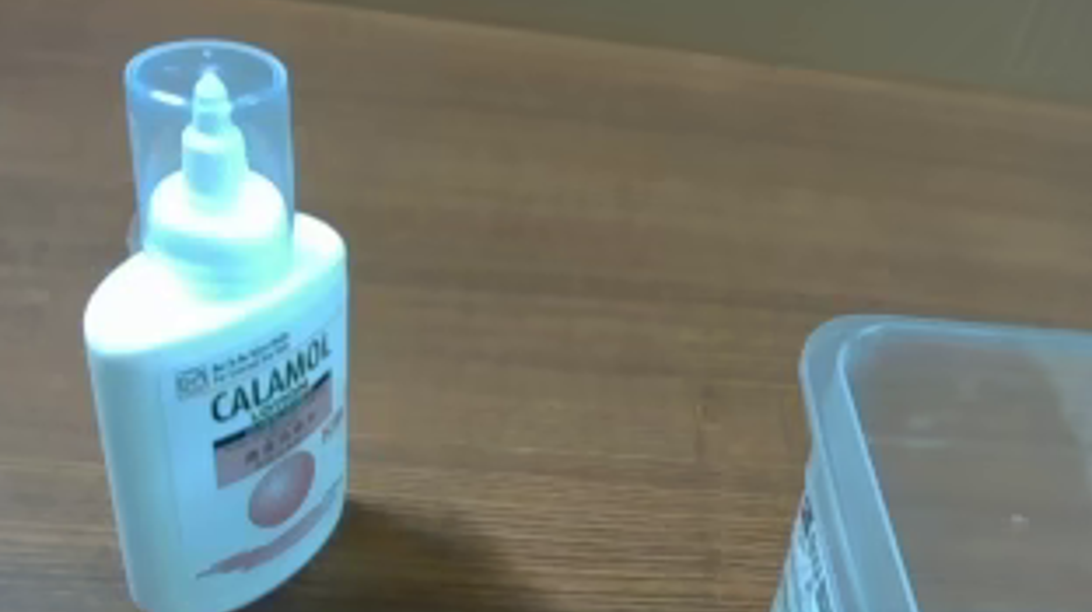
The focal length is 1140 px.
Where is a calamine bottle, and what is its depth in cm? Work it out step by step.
Position in the image: (222, 382)
Edge pixels: (85, 332), (344, 332)
Apparent size = 344 - 85 = 259 px
Actual size ≈ 5.4 cm
Depth = focal length · actual size / apparent size = 1140 · 5.4 / 259 = 23.8 cm
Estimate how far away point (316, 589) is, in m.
0.295
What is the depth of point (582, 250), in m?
0.438
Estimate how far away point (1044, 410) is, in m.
0.268
